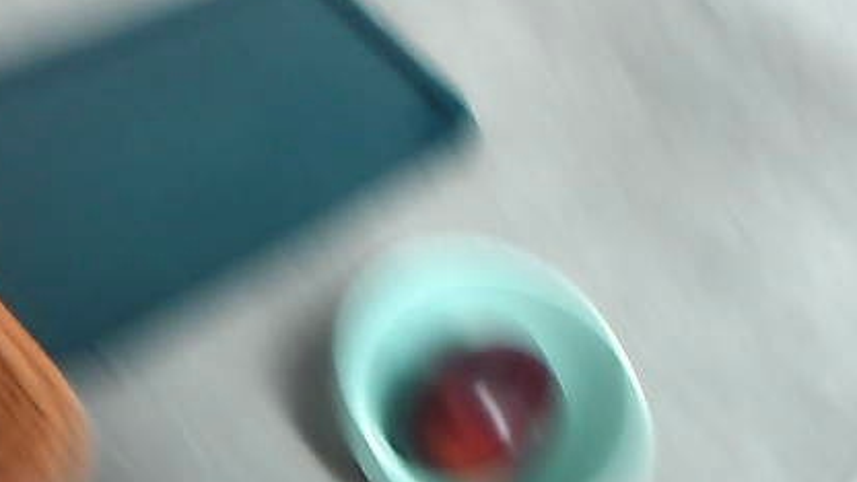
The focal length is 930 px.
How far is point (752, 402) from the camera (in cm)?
45.7
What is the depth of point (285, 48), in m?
0.49
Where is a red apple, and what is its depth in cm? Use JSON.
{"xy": [489, 400], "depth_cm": 35.1}
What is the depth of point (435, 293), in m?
0.38
